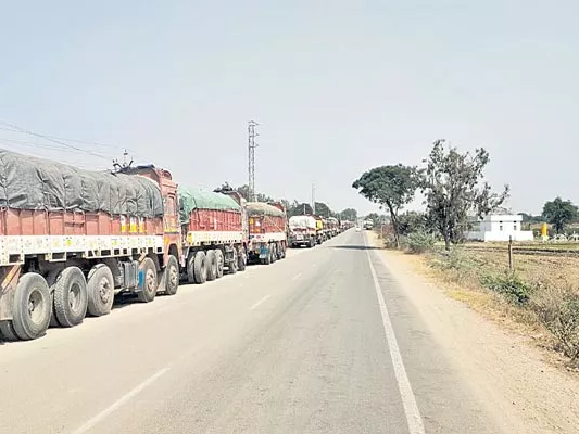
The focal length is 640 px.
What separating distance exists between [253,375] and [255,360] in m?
0.96

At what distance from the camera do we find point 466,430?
6289mm

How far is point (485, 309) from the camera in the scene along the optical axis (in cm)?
1639

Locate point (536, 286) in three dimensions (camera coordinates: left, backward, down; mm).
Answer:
(-7761, -20453, 2208)

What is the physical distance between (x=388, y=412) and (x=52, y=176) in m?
8.69

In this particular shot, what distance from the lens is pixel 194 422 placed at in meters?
6.28

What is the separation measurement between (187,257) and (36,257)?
10985 mm

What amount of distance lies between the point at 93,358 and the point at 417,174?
4158cm

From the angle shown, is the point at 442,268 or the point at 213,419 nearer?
the point at 213,419

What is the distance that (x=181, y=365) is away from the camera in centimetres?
896

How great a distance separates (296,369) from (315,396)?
138 centimetres

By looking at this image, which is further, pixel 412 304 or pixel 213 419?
pixel 412 304

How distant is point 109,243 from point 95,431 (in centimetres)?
962

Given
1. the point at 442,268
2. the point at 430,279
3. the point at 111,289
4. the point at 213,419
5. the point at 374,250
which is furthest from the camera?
the point at 374,250

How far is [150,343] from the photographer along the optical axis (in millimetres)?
10784

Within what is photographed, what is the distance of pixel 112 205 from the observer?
15455mm

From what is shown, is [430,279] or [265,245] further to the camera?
[265,245]

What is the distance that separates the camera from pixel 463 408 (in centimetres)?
705

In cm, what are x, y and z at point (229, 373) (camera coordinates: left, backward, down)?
(79, -844, 208)

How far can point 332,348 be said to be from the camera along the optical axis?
10308 millimetres

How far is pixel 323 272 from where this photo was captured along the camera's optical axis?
2809 centimetres

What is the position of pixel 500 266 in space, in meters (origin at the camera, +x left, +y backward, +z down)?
(-12.28, -37.78, 2.88)

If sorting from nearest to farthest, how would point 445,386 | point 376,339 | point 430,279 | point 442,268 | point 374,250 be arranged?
point 445,386 → point 376,339 → point 430,279 → point 442,268 → point 374,250
